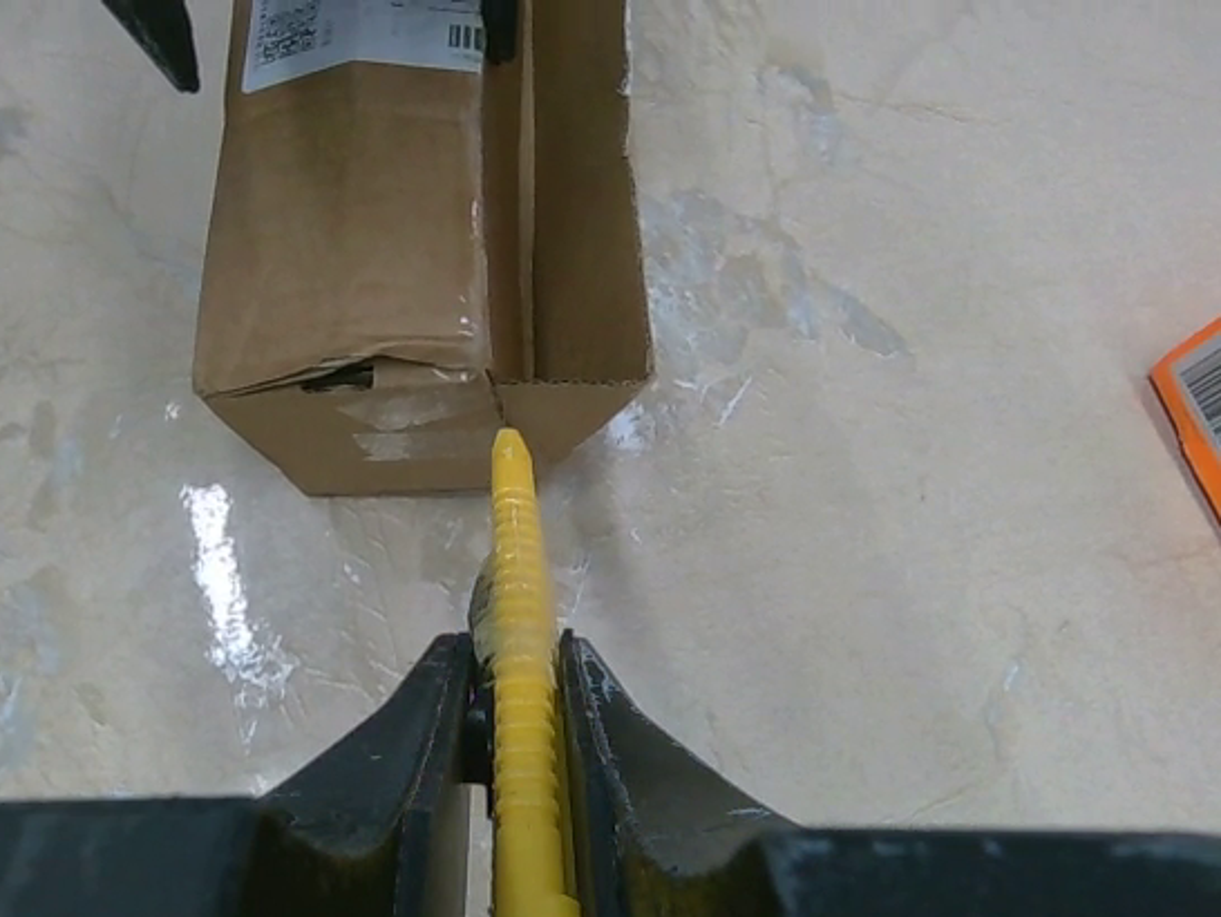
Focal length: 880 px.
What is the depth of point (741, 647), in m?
0.26
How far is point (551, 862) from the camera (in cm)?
9.6
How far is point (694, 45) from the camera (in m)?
0.32
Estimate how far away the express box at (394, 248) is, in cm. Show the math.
Real size ≈ 10.3 cm
Endpoints: (206, 248), (640, 248)
Apparent size = 640 − 206 = 434 px
Depth = focal length × real size ÷ apparent size = 880 × 10.3 ÷ 434 = 20.9 cm
